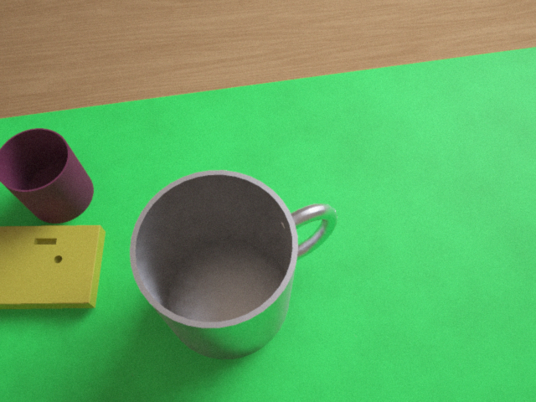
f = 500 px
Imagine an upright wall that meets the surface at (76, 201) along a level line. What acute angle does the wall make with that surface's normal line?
Approximately 90 deg

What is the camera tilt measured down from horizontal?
Approximately 64 deg

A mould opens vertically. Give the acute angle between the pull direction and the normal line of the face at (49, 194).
Approximately 90 deg

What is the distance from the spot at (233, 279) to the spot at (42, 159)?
Approximately 178 millimeters

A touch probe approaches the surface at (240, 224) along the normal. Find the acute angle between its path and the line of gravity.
Approximately 90 deg

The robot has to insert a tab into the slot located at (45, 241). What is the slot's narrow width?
Approximately 5 millimeters

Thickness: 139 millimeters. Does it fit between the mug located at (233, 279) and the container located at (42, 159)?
Nope

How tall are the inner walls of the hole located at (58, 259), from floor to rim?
Approximately 8 millimeters

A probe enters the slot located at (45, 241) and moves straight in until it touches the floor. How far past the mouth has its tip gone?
Approximately 5 millimeters

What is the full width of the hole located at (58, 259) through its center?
Approximately 6 millimeters

